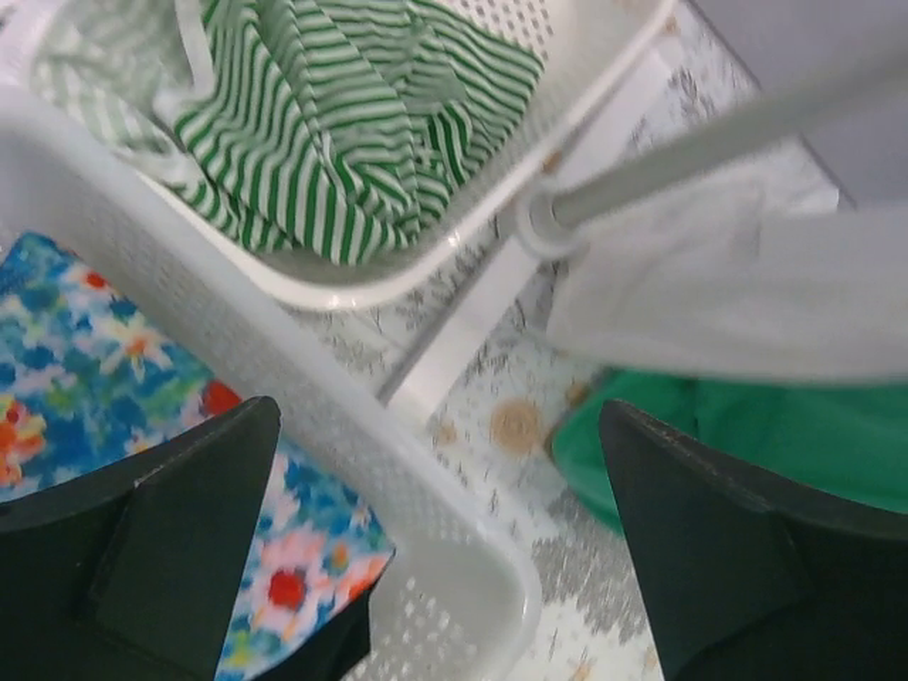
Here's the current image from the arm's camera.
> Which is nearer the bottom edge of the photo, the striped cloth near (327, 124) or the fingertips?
the fingertips
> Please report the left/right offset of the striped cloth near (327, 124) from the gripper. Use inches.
2.3 left
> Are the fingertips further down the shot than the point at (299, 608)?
no
